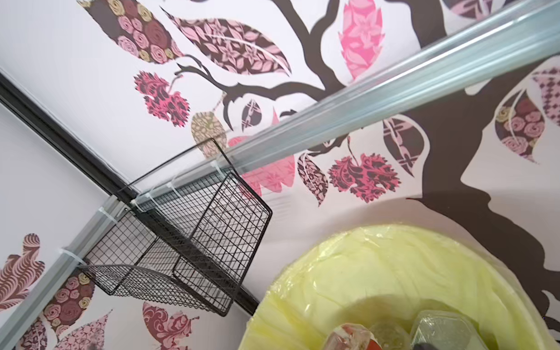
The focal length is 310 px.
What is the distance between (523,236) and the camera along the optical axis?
14.51 inches

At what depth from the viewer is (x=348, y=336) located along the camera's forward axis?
13.05 inches

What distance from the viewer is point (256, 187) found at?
48.9 cm

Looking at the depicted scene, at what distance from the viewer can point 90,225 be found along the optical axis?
22.52 inches

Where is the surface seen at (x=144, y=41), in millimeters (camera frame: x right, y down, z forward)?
(-162, -147, 360)

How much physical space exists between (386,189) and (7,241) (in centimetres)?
61.9

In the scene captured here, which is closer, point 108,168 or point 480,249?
point 480,249

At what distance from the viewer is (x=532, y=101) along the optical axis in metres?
0.270

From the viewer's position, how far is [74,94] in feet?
1.581

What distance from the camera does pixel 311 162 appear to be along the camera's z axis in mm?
407

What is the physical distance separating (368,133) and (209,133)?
0.218m

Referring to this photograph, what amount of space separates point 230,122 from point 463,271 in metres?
0.298

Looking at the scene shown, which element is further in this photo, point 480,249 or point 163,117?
point 163,117

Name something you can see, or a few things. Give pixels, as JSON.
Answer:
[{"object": "black wire mesh basket", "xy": [185, 248]}]

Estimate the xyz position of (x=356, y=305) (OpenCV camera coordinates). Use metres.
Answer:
(0.097, 0.158, 0.397)

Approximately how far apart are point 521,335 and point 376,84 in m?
0.191

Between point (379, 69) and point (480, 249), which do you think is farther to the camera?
point (379, 69)

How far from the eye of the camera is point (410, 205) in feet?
1.308
